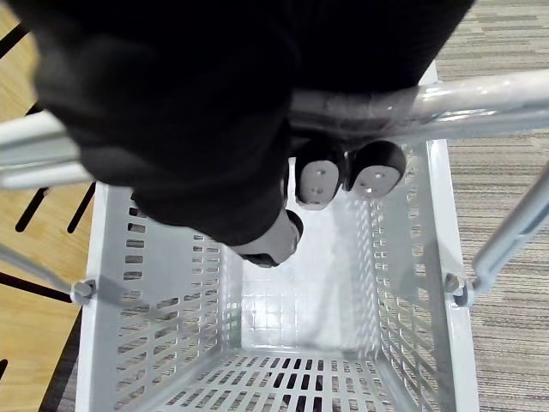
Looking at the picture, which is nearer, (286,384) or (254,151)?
(254,151)

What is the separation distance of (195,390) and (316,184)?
26.8 cm

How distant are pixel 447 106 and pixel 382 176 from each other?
26 mm

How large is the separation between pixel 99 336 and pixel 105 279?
0.044 m

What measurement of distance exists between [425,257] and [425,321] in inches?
1.96

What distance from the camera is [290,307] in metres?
0.382

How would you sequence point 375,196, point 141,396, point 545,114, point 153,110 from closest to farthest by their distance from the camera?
point 153,110, point 545,114, point 375,196, point 141,396

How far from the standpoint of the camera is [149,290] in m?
0.257

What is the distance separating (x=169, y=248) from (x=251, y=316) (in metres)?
0.171

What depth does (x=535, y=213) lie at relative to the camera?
0.359ft

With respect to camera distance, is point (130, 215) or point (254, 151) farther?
point (130, 215)

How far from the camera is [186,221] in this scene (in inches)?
2.95

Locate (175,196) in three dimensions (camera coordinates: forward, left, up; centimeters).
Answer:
(6.6, 2.4, 0.5)

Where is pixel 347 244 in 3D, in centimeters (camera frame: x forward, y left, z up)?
(38.1, -11.8, -4.1)

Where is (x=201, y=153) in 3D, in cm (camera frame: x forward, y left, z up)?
(5.5, 1.4, 1.3)

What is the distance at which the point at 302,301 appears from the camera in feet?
1.249

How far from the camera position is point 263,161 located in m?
0.065

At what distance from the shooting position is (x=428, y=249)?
7.22 inches

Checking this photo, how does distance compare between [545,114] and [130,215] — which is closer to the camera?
[545,114]

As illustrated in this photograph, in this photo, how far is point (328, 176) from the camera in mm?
90

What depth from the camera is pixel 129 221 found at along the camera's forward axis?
0.242m

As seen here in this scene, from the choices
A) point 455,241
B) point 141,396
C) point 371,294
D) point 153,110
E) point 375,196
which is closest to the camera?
point 153,110

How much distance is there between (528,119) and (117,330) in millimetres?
278
